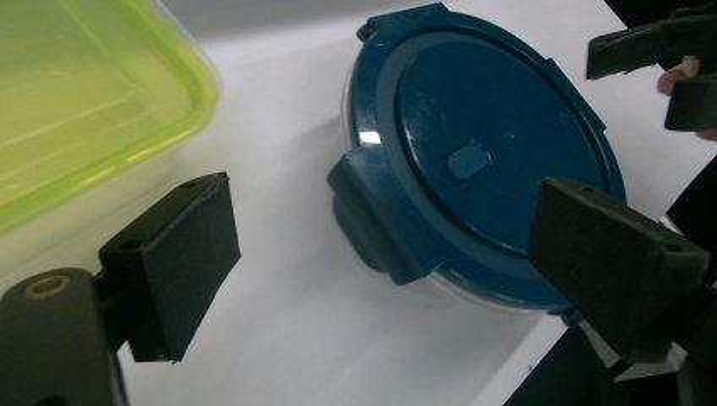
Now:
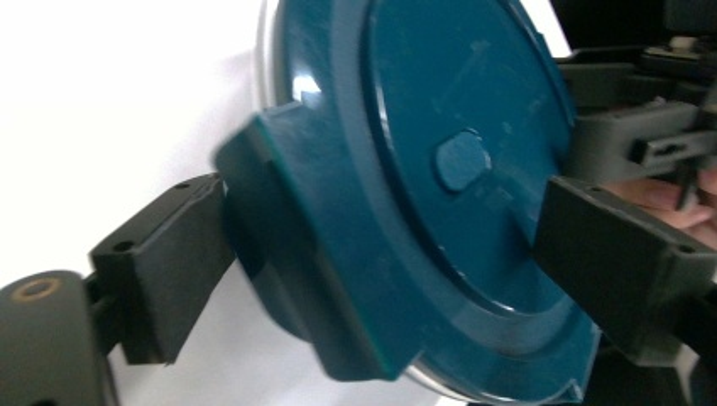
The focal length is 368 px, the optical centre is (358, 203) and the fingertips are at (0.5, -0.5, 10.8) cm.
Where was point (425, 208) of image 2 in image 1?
[442, 191]
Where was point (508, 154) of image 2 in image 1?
[511, 153]
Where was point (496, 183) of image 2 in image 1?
[499, 172]
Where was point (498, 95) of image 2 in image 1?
[504, 115]
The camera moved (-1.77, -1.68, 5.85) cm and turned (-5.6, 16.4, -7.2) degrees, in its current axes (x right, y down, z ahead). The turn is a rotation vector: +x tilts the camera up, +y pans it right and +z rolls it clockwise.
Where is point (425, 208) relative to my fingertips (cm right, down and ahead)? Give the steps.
In image 1: (442, 191)
Lens distortion: small
Without the rotation = (442, 191) rotated by (5.6, -16.4, 7.2) degrees = (339, 159)
Shift in x = 339 - 425 = -86 px
Pixels from centre = 339 - 358 = -19 px
Depth = (focal length * move right - pixels from centre * move ahead) / shift = (368 * (-1.77) - (-19) * 5.85) / (-86) = (-651.36 - (-111.15)) / (-86) = -540.21 / (-86) = 6.3 cm
Right of the camera = (x - centre x) * depth / focal length = (425 - 358) * 6.3 / 368 = 1.1 cm
Down from the camera = (y - centre y) * depth / focal length = (208 - 203) * 6.3 / 368 = 0.1 cm
From the fingertips = (right, down, depth) - fingertips = (1.1, 0.1, 6.3) - (0.5, -0.5, 10.8) = (0.6, 0.6, -4.5) cm
Between the fingers? maybe
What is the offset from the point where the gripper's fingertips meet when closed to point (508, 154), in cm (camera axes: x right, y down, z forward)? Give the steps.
In image 1: (511, 153)
Lens distortion: small
Without the rotation = (511, 153) rotated by (5.6, -16.4, 7.2) degrees = (406, 133)
Shift in x = 406 - 508 = -102 px
Pixels from centre = 406 - 358 = 48 px
Depth = (focal length * move right - pixels from centre * move ahead) / shift = (368 * (-1.77) - 48 * 5.85) / (-102) = (-651.36 - 280.8) / (-102) = -932.16 / (-102) = 9.1 cm
Right of the camera = (x - centre x) * depth / focal length = (508 - 358) * 9.1 / 368 = 3.7 cm
Down from the camera = (y - centre y) * depth / focal length = (154 - 203) * 9.1 / 368 = -1.2 cm
From the fingertips = (right, down, depth) - fingertips = (3.7, -1.2, 9.1) - (0.5, -0.5, 10.8) = (3.2, -0.7, -1.7) cm
Between the fingers? maybe
